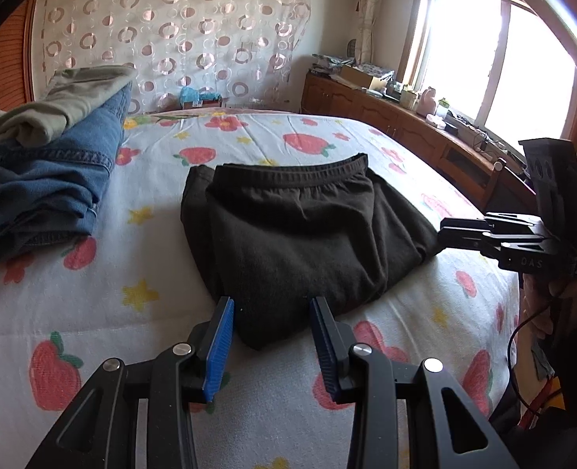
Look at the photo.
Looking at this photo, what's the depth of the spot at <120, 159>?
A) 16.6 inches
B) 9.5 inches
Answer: B
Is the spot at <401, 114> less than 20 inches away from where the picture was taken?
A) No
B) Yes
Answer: A
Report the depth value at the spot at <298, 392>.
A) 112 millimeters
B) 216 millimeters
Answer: A
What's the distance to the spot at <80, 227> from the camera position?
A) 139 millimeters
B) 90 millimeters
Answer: A
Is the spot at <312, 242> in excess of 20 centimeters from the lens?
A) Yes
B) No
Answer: B
